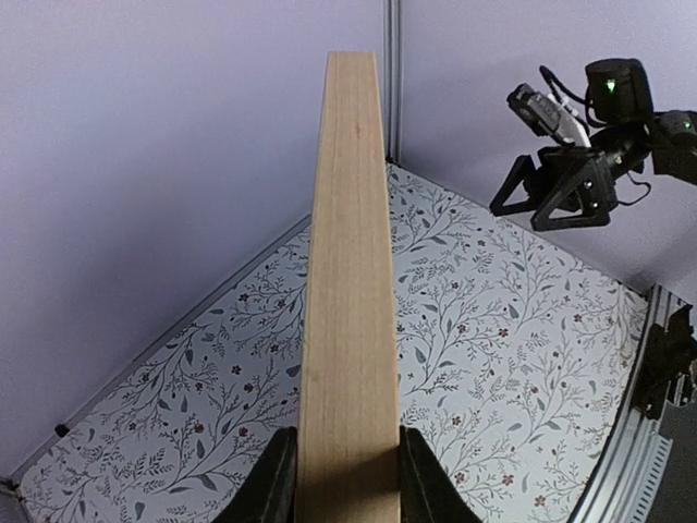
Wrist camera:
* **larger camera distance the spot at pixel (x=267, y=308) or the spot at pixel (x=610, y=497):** the spot at pixel (x=267, y=308)
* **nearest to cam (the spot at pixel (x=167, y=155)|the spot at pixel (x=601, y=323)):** the spot at pixel (x=167, y=155)
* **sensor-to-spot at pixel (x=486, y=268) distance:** 68.3cm
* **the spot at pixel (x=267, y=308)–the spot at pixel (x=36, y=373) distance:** 43.1cm
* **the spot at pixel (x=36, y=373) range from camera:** 43.5cm
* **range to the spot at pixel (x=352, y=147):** 14.2cm
